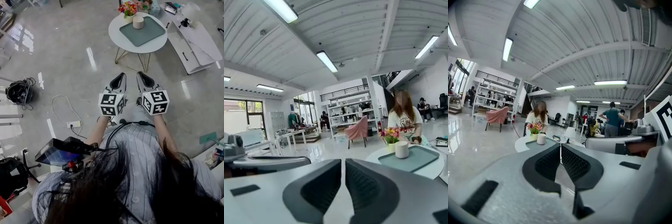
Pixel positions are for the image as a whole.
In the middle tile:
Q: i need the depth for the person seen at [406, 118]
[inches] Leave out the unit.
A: 40.5
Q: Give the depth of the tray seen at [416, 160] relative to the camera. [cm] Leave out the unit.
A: 38.4
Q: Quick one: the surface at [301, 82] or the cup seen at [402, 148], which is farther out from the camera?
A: surface at [301, 82]
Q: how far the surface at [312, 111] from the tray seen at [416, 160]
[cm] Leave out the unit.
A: 492.7
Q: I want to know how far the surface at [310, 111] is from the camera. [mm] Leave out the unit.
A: 4984
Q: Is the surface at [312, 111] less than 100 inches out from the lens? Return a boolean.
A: false
